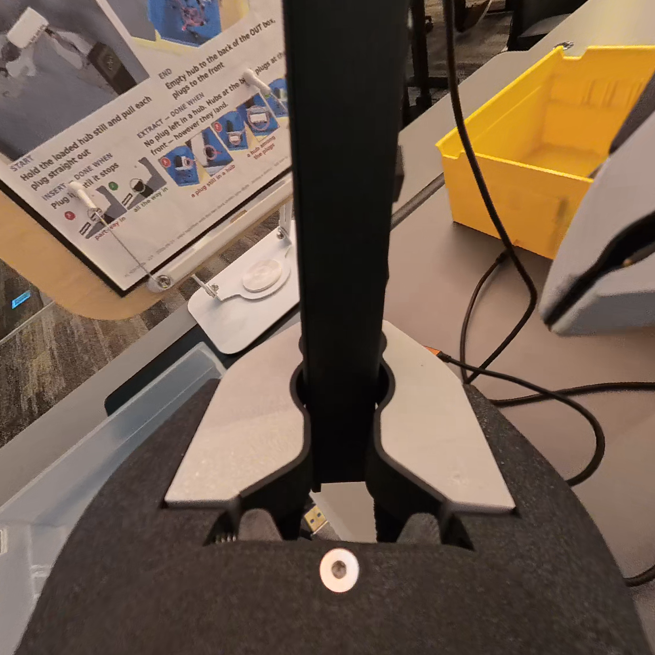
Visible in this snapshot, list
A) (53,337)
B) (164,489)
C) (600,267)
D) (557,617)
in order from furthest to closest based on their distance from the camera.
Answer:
(53,337) > (600,267) > (164,489) > (557,617)

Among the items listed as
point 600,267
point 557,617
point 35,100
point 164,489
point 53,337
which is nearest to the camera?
point 557,617

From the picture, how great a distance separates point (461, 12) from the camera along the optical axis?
251.0cm

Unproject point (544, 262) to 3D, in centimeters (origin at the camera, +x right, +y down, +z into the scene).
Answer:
(23.6, -6.9, 33.9)

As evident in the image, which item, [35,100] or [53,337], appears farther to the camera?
[53,337]

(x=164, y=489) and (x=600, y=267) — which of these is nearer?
(x=164, y=489)

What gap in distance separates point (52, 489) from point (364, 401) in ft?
1.053

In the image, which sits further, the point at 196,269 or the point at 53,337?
the point at 53,337

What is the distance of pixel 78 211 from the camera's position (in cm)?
27.7

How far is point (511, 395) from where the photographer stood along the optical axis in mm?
272

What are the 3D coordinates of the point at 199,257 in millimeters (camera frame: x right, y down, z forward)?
(-118, -63, 307)

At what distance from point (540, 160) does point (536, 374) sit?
32.6 cm

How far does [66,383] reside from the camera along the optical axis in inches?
68.52

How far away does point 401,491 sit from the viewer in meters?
0.065

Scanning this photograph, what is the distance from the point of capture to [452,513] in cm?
5.9

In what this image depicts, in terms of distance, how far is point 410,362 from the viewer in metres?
0.101

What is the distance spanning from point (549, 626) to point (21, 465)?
1.945 feet

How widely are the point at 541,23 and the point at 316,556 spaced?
132.0cm

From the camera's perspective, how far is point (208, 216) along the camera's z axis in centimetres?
31.3

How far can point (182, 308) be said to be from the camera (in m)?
0.510

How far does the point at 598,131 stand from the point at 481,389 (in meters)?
0.371

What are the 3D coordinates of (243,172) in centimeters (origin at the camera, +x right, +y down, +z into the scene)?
(-7.8, -14.5, 31.8)

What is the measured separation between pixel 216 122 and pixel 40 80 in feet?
0.388
